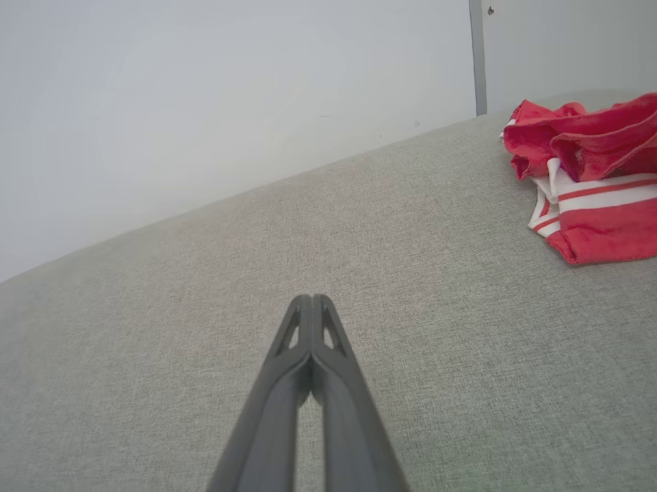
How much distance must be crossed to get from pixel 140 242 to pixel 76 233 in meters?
0.402

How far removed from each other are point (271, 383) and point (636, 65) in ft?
2.669

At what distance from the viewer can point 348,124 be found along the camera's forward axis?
1.941 feet

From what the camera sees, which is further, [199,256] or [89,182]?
[89,182]

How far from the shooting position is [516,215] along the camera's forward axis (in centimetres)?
24.4

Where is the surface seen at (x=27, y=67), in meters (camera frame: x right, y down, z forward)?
(-0.489, -0.292, 0.501)

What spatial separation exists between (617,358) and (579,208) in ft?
0.278

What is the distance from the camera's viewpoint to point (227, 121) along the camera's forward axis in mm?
576

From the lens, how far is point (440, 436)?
6.15 inches

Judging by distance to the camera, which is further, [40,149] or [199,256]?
[40,149]

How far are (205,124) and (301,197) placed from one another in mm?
322

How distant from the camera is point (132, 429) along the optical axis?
0.666 feet

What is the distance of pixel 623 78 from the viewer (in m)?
0.593

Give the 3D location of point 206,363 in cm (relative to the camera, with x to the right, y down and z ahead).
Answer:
(-8.3, 8.0, 22.3)

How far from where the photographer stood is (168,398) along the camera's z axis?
212mm

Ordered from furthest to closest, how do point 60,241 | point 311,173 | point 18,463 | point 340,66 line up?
1. point 60,241
2. point 340,66
3. point 311,173
4. point 18,463

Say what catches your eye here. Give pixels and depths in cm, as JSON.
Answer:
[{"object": "crumpled garment", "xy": [623, 178], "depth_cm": 20.1}]

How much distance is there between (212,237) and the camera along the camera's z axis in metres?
0.353
